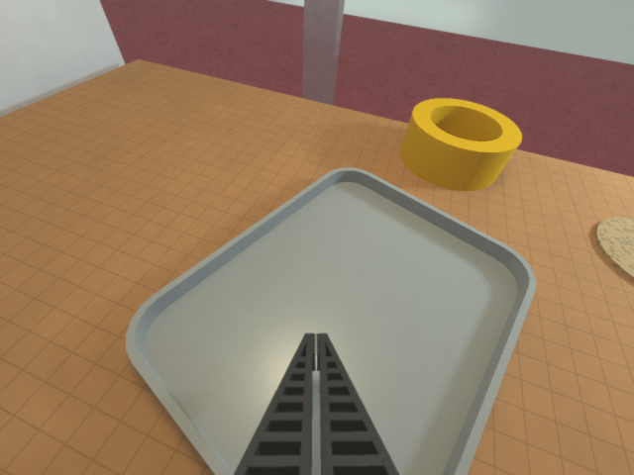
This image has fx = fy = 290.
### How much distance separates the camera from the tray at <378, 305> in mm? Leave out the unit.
209

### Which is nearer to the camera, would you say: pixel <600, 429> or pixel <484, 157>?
pixel <600, 429>

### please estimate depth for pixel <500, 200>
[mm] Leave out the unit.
302

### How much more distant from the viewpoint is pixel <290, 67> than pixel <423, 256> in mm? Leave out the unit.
2245

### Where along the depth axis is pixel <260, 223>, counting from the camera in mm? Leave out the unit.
234

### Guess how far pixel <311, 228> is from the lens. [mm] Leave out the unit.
254

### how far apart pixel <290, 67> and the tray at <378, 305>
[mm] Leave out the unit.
2757

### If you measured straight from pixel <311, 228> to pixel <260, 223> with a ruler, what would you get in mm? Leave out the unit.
47

